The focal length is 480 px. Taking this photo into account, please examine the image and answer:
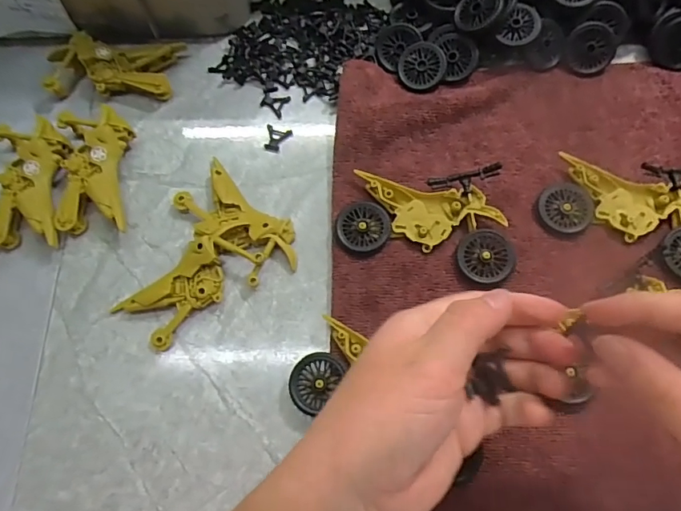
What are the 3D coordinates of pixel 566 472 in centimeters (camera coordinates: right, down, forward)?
(13.3, 12.8, 28.5)

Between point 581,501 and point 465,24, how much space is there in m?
0.337

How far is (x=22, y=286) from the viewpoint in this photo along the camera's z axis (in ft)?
1.086

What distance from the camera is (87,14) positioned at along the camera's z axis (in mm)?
379

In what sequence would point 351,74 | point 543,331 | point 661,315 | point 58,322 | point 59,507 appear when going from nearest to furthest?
point 661,315
point 543,331
point 59,507
point 58,322
point 351,74

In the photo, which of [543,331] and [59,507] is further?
[59,507]

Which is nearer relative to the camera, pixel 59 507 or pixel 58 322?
pixel 59 507

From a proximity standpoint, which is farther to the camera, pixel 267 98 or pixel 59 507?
pixel 267 98

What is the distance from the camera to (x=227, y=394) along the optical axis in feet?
1.017

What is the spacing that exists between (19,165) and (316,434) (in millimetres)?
303

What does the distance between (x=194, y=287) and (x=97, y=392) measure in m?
0.090

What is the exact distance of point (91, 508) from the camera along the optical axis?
0.289m

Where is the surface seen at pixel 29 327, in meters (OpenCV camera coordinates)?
(-0.207, 0.048, 0.322)

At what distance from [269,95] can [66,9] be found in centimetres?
16.8

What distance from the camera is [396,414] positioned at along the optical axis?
0.186 meters

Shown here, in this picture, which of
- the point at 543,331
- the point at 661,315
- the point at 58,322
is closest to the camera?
the point at 661,315

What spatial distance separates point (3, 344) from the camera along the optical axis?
320 mm

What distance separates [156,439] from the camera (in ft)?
0.984

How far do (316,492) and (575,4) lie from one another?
39.3cm

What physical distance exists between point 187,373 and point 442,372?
18.9 centimetres

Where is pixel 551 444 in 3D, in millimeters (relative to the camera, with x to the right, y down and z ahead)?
(126, 113, 290)

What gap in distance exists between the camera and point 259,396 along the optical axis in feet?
1.015

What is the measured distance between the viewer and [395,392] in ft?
0.626
